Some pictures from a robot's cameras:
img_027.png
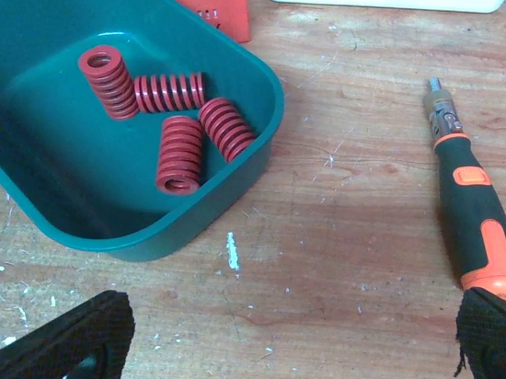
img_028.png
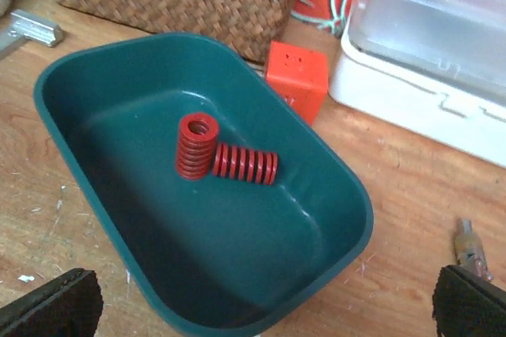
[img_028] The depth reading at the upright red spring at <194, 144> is 0.267 meters.
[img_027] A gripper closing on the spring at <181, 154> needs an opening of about 0.028 meters.
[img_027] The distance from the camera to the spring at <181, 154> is 0.245 meters.
